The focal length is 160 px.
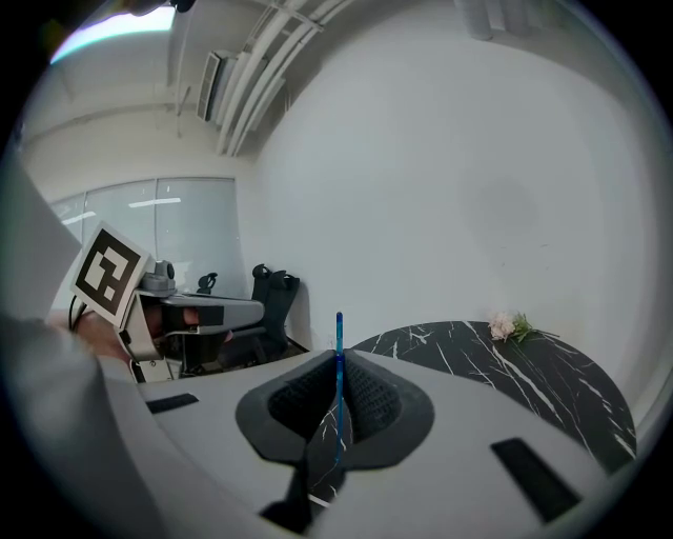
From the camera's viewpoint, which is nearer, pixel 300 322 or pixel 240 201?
pixel 300 322

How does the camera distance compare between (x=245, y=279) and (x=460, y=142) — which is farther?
(x=245, y=279)

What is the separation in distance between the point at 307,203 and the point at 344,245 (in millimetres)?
533

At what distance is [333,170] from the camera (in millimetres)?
973

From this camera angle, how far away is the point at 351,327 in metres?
1.106

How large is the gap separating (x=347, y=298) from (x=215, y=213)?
2230 millimetres

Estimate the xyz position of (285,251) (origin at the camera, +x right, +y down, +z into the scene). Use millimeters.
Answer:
(-575, -214, 1612)

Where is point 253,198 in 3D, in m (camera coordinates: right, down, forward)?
(-1.346, -1.138, 2.177)

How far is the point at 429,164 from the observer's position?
57.0 centimetres

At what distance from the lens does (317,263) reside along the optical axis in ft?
4.137

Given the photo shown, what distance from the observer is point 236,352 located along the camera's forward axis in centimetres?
103.7

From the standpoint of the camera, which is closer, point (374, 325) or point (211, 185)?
point (374, 325)

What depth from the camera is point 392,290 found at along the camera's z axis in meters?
0.823

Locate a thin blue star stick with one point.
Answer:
[339,385]

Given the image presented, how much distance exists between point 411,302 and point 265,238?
1.930 m

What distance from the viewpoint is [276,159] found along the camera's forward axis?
1545mm

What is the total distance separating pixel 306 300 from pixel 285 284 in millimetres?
247

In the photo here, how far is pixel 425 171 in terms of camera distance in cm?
59.0
